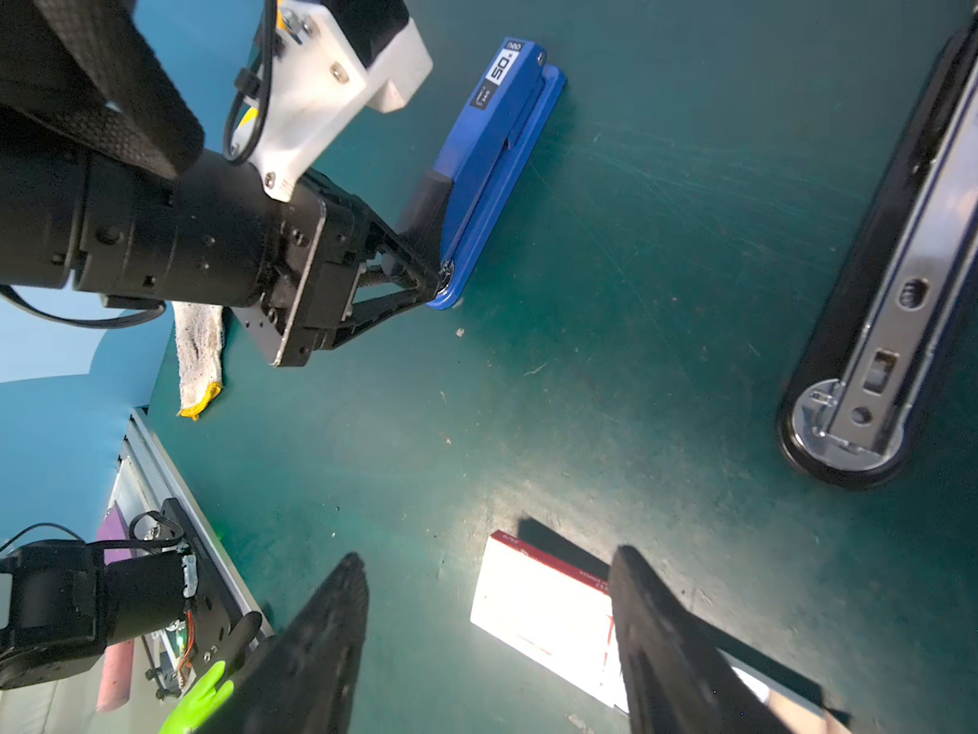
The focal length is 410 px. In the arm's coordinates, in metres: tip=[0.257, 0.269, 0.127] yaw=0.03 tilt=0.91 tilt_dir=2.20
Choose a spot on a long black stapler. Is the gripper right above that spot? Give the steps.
Long black stapler: pixel (919, 254)
Going straight down, the gripper lands at: (626, 510)
Gap right in the picture: about 0.102 m
Gap up in the picture: about 0.077 m
Picture right, in the arm's axes = (cos(yaw), sin(yaw)) = (cos(0.03), sin(0.03)) = (1.000, 0.030)
Picture up, in the arm's axes = (-sin(yaw), cos(yaw)) = (-0.030, 1.000)
Move = gap right * picture right + gap up * picture up = 0.102 * (1.000, 0.030) + 0.077 * (-0.030, 1.000) = (0.100, 0.080) m
Goal = tip + move = (0.257, 0.269) + (0.100, 0.080) = (0.357, 0.349) m
Length of the move = sqrt(0.100^2 + 0.080^2) = 0.128 m
Lined up (within 0.02 m)? 0.128 >= 0.02, so no
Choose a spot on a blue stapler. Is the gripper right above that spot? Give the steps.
Blue stapler: pixel (494, 159)
Going straight down, the gripper lands at: (626, 510)
Gap right in the picture: about -0.049 m
Gap up in the picture: about 0.172 m
Picture right, in the arm's axes = (cos(yaw), sin(yaw)) = (cos(0.03), sin(0.03)) = (1.000, 0.030)
Picture up, in the arm's axes = (-sin(yaw), cos(yaw)) = (-0.030, 1.000)
Move = gap right * picture right + gap up * picture up = -0.049 * (1.000, 0.030) + 0.172 * (-0.030, 1.000) = (-0.054, 0.171) m
Goal = tip + move = (0.257, 0.269) + (-0.054, 0.171) = (0.203, 0.440) m
Length of the move = sqrt((-0.054)^2 + 0.171^2) = 0.179 m
Lined up (within 0.02 m)? 0.179 >= 0.02, so no
